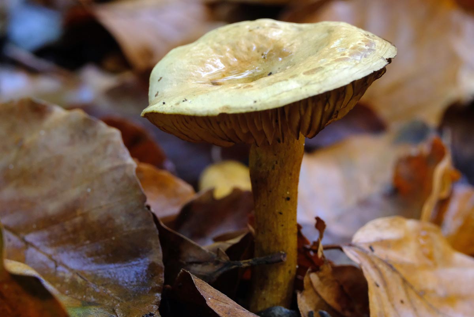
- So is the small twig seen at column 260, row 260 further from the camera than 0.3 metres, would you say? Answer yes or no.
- No
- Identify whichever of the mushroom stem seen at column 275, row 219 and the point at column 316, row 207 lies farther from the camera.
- The more distant is the point at column 316, row 207.
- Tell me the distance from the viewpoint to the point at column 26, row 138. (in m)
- It's about 0.171 metres away.
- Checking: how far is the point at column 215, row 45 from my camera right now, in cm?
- 14.7 centimetres or so.
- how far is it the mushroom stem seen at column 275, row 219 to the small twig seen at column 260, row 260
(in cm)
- It comes to 1.0 centimetres.
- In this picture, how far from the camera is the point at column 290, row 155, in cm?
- Approximately 14.2 centimetres.
